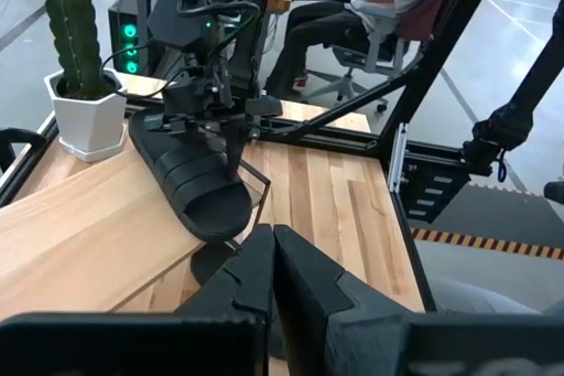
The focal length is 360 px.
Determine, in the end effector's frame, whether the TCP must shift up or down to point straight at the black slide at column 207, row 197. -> down
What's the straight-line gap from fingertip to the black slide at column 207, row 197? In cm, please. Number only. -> 35.2
